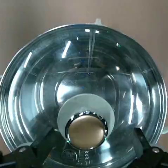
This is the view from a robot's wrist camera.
Give the horizontal offset in the image from the fingertips to the knob at (x=86, y=130). Left by 0.2 inches
